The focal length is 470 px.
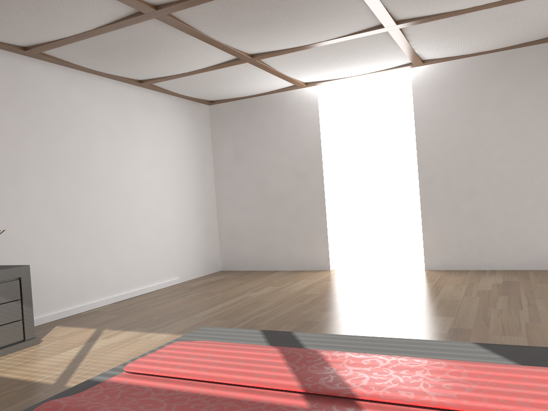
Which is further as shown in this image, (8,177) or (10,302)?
(8,177)

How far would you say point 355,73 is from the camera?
5.38 metres

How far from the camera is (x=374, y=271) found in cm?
589

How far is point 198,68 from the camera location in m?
4.82

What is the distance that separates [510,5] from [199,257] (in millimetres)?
4623

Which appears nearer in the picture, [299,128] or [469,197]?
[469,197]

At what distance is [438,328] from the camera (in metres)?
3.25

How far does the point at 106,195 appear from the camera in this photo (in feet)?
16.7

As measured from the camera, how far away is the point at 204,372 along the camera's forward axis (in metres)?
1.69

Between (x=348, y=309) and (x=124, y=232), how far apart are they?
8.80ft

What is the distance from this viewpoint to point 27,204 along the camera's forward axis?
4238 millimetres

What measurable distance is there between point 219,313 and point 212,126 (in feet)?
11.6

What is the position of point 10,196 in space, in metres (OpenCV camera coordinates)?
(-2.28, -0.08, 4.10)

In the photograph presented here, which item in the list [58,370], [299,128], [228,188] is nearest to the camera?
[58,370]

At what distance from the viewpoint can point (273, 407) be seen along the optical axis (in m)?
1.41

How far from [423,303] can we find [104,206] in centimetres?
334

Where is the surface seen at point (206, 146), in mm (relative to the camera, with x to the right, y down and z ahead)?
(-971, -855, 6863)

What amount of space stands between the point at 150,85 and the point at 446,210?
3.72m

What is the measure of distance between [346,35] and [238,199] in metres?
3.20

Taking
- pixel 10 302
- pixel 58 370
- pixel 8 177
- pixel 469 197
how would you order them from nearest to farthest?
pixel 58 370 → pixel 10 302 → pixel 8 177 → pixel 469 197

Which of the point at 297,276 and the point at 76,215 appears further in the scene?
the point at 297,276

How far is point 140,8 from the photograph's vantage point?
3304 millimetres

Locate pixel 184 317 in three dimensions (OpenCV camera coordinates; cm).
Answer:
(-78, 98, 414)
